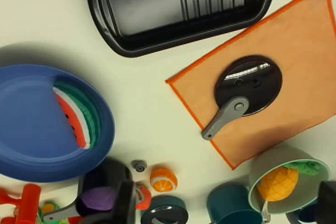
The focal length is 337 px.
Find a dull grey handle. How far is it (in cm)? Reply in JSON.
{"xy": [224, 118], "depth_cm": 62.6}
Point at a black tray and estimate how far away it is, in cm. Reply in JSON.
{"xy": [158, 12], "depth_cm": 49.3}
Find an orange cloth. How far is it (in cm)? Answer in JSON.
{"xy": [309, 76], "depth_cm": 60.9}
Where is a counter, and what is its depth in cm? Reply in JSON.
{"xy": [143, 99], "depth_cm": 59.5}
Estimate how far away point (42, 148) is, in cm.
62.8
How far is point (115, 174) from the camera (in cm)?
64.8
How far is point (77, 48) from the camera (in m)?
0.514
